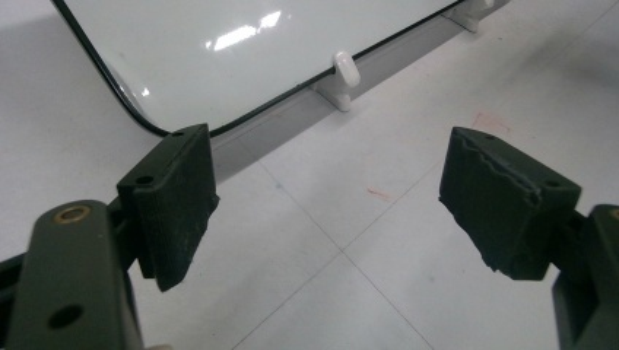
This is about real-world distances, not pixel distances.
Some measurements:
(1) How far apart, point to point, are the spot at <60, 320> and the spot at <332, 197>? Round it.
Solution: ~14 centimetres
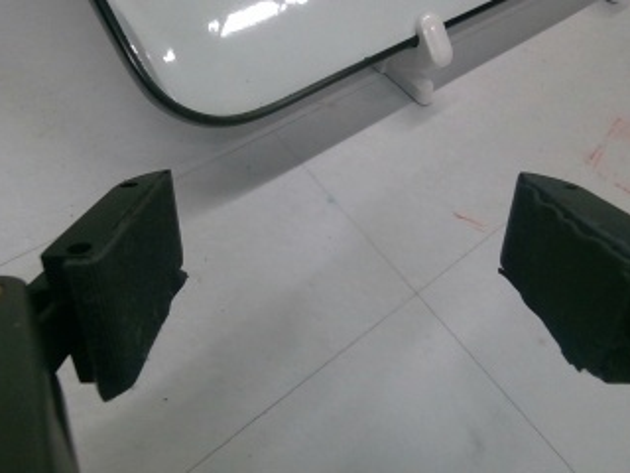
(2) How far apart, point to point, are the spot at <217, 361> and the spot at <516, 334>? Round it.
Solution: ~11 centimetres
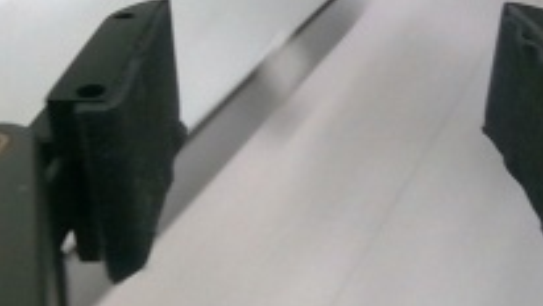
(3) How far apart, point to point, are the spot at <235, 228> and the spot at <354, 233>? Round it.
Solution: ~5 centimetres
